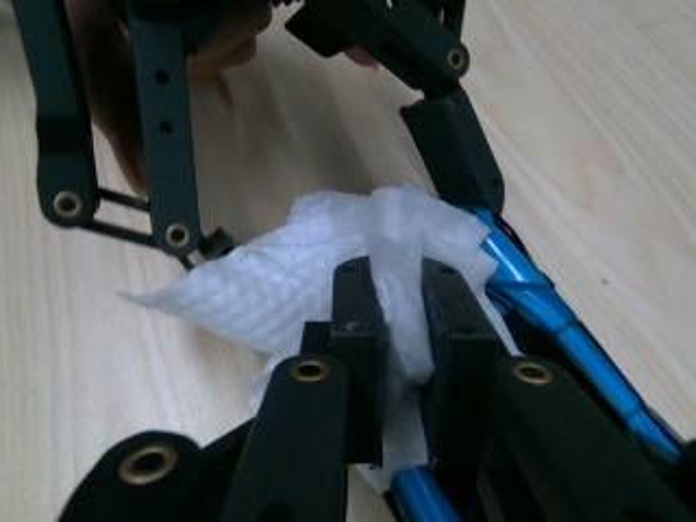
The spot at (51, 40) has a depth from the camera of 3.5 inches.
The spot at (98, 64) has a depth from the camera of 4.2 inches.
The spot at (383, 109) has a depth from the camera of 7.5 inches.
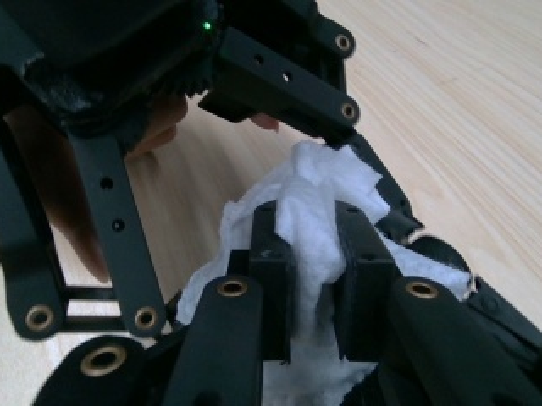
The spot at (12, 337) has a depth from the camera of 5.1 inches.
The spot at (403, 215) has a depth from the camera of 4.1 inches.
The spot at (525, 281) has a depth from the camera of 6.0 inches.
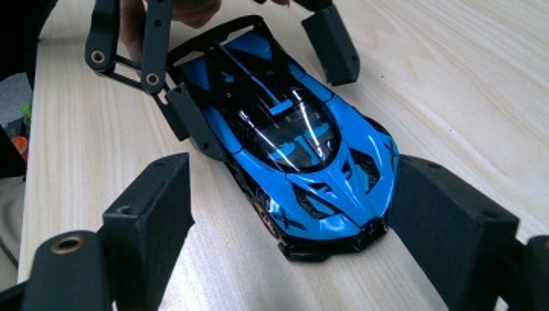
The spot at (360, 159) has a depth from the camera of 5.8 inches.
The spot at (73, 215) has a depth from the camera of 6.7 inches.
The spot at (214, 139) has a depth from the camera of 5.8 inches.
